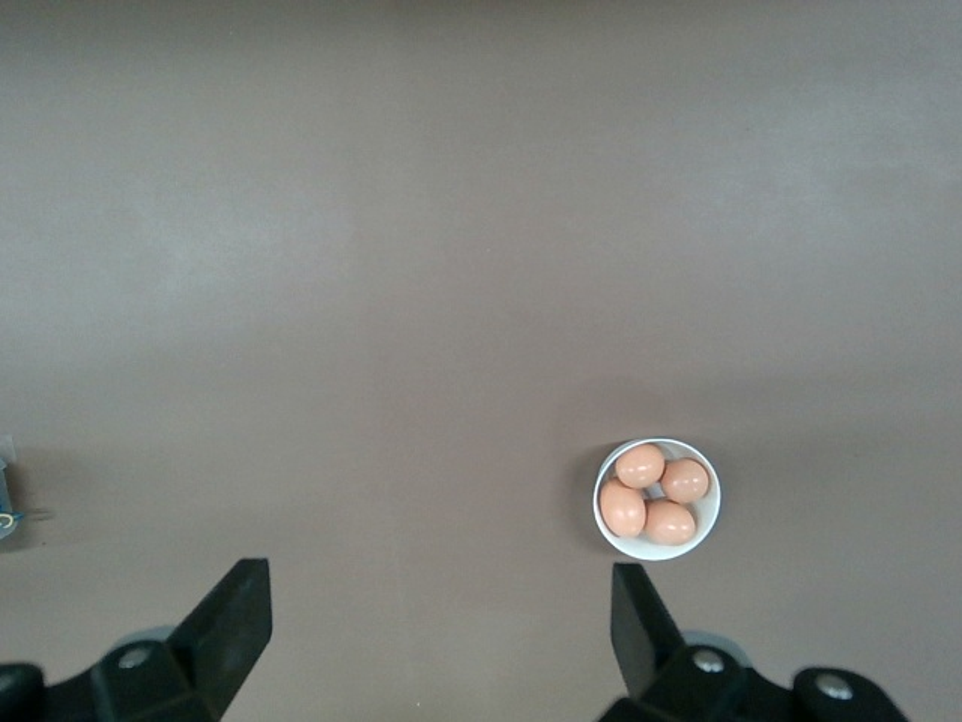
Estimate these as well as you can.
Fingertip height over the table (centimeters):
41.0
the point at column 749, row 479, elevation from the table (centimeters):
0.0
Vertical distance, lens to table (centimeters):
56.4
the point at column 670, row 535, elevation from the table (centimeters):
6.2
